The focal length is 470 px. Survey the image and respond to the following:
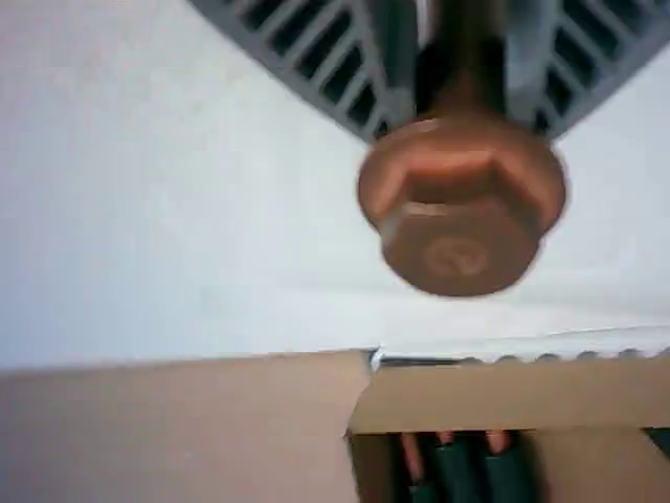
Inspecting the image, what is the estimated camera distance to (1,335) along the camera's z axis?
0.996 feet

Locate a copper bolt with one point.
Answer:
(462, 204)
